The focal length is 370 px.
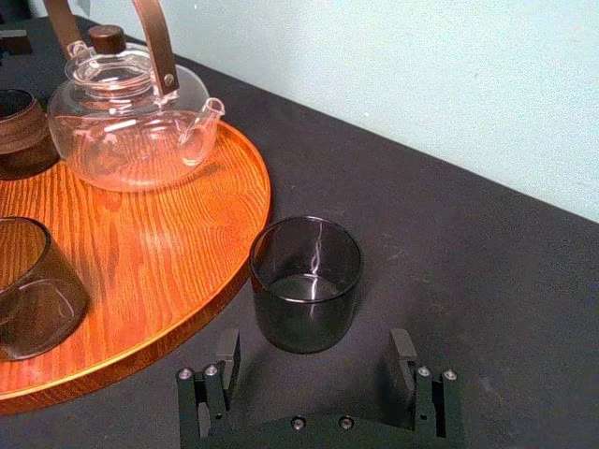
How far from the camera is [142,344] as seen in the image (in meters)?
0.211

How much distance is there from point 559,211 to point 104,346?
382 millimetres

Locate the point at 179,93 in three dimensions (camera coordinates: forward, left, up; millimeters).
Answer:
(304, 101, 114)

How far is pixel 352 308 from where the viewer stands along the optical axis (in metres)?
0.225

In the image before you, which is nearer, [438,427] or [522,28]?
[438,427]

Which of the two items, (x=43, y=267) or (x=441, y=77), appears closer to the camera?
(x=43, y=267)

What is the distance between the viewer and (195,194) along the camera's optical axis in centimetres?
33.5

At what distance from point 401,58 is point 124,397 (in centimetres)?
36.7

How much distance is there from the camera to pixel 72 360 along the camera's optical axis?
221 millimetres

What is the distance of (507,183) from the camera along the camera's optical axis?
1.201 ft

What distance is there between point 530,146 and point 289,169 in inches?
8.84

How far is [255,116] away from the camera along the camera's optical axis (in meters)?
0.448

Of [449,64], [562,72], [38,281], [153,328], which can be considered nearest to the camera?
[38,281]

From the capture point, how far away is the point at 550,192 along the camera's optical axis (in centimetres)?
34.5

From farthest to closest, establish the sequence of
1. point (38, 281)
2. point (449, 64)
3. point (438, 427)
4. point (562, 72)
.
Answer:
point (449, 64)
point (562, 72)
point (38, 281)
point (438, 427)

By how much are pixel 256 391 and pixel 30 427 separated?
0.399 ft

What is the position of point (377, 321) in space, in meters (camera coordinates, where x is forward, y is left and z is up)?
(0.247, -0.051, -0.061)

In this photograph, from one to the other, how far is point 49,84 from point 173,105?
338 mm

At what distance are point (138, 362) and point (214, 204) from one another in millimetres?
149

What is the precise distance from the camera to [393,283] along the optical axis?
0.270m

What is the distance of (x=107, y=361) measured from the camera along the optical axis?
0.203 m

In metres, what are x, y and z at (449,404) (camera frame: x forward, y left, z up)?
(0.142, -0.057, -0.068)

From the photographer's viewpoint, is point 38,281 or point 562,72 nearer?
point 38,281
